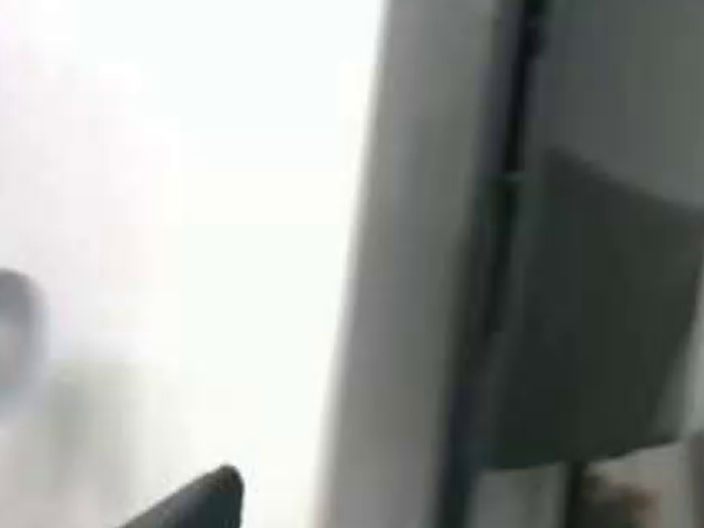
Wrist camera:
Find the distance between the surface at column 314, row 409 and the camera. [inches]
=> 34.9
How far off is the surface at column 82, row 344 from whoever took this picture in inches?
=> 42.3
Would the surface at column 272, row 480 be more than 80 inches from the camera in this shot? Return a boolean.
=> false
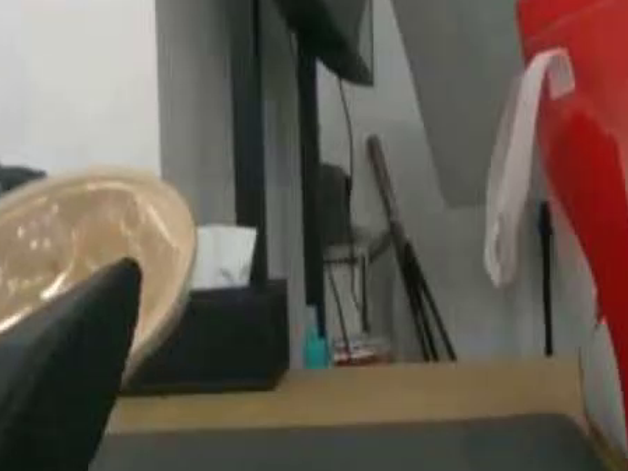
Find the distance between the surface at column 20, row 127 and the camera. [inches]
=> 39.7
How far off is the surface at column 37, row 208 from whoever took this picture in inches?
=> 22.0
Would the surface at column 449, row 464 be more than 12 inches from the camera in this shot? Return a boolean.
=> true
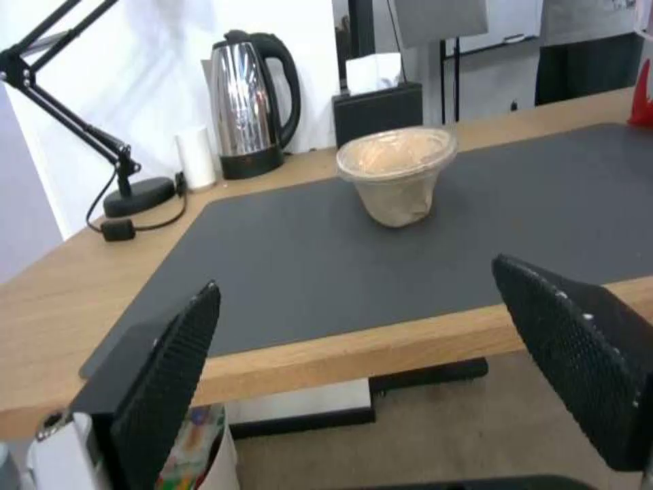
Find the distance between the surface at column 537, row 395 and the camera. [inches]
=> 45.2
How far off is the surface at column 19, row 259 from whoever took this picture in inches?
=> 34.0
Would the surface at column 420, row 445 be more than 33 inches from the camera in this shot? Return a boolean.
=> true
